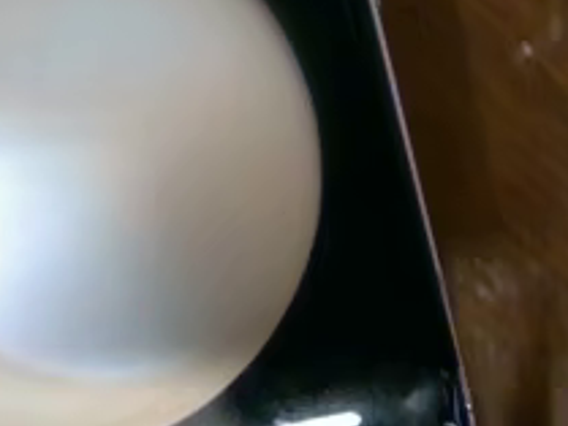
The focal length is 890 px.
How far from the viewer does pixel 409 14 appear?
0.277 ft

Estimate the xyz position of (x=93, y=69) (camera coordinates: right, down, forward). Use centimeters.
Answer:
(-1.6, -1.2, 7.4)

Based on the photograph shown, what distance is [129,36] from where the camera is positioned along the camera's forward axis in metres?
0.07

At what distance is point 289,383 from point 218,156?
0.03 metres

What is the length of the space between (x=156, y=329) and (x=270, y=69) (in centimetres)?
2.6

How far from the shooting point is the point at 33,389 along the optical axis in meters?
0.08

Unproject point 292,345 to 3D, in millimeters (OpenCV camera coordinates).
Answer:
(0, 13, 87)

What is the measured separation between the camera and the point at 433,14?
85 mm

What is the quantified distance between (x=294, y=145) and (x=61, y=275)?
2.4 centimetres

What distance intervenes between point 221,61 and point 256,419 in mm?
36

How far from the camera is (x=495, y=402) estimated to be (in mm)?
98

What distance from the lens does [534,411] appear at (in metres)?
0.10

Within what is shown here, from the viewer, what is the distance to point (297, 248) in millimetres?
83

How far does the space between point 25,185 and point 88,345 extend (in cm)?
1.6

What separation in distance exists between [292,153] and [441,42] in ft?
0.06

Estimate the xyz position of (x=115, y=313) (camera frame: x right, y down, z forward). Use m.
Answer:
(-0.016, 0.009, 0.081)

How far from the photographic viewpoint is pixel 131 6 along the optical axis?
0.242 ft

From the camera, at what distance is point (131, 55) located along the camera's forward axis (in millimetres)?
75
